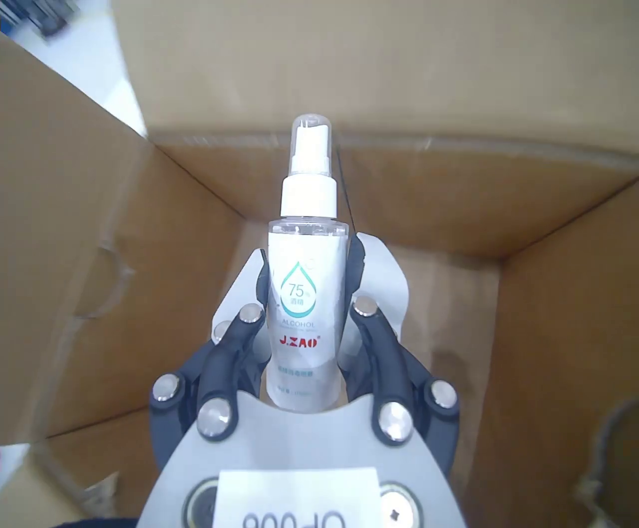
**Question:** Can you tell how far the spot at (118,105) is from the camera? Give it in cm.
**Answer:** 48.1 cm.

